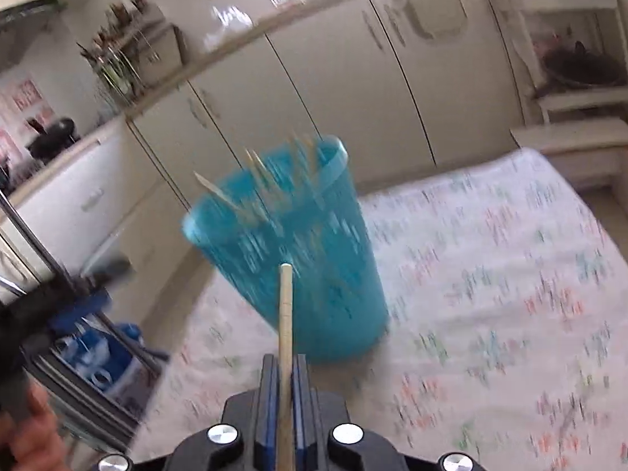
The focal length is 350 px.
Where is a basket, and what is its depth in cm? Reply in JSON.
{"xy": [300, 265], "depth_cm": 23.1}
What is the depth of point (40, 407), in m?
0.171
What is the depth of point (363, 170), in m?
1.271
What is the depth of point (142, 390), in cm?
81.3
